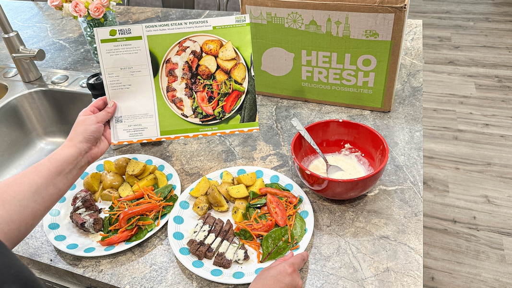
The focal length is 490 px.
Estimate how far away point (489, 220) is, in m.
1.481
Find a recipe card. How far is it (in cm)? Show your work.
Location: (178, 78)
Edges: (103, 79), (252, 78)
Size in the image = sqrt((252 - 103)^2 + (79 - 78)^2) = 149 px
True size ≈ 27.9 cm
Depth = focal length * true size / size in the image = 490 * 27.9 / 149 = 91.8 cm
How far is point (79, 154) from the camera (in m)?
0.876
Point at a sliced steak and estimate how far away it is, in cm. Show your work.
Location: (208, 239)
Edges: (197, 258), (221, 219)
Size in the image = sqrt((221 - 197)^2 + (258 - 219)^2) = 46 px
True size ≈ 7.6 cm
Depth = focal length * true size / size in the image = 490 * 7.6 / 46 = 81.0 cm
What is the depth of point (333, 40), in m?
1.042
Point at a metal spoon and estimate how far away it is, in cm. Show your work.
Location: (310, 140)
Edges: (292, 119), (335, 173)
Size in the image = sqrt((335 - 292)^2 + (173 - 119)^2) = 69 px
True size ≈ 13.1 cm
Depth = focal length * true size / size in the image = 490 * 13.1 / 69 = 93.0 cm
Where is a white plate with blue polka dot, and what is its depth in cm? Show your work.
Location: (191, 218)
Edges: (173, 251), (306, 197)
Size in the image = sqrt((306 - 173)^2 + (251 - 197)^2) = 144 px
True size ≈ 24.6 cm
Depth = focal length * true size / size in the image = 490 * 24.6 / 144 = 83.7 cm
